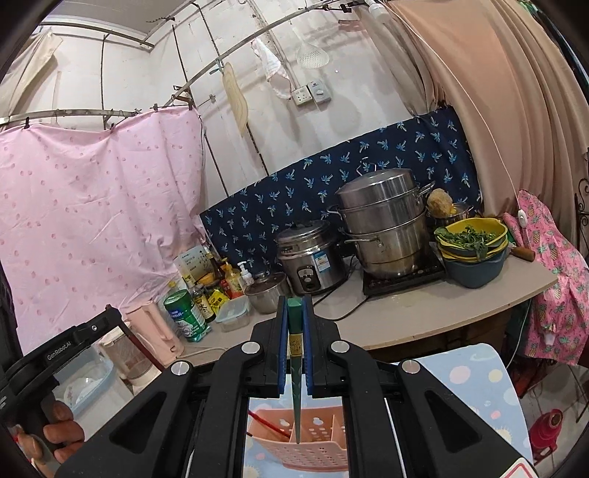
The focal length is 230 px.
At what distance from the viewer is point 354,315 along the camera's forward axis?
0.66 meters

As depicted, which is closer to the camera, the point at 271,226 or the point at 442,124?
the point at 442,124

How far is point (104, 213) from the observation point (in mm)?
697

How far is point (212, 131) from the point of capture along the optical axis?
3.833 feet

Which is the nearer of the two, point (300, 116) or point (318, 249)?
point (318, 249)

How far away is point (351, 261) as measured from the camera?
106.5 cm

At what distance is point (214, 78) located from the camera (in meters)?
1.04

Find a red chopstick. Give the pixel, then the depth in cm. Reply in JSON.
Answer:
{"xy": [269, 425], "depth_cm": 28.5}

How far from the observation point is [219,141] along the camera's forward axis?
1177 millimetres

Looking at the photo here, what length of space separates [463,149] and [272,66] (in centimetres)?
86.2

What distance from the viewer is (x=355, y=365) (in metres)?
0.06

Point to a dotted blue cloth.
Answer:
[475,390]

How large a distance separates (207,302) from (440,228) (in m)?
1.01

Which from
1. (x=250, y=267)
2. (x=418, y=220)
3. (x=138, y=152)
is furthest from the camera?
(x=250, y=267)

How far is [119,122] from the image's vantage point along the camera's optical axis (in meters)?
0.77

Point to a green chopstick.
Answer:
(295, 353)

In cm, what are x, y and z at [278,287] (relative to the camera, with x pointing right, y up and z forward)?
(-6.8, -15.7, 87.5)

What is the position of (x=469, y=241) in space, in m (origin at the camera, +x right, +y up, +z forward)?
(0.448, 0.014, 0.466)

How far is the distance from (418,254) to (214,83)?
55.37 inches

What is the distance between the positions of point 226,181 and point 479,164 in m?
1.28
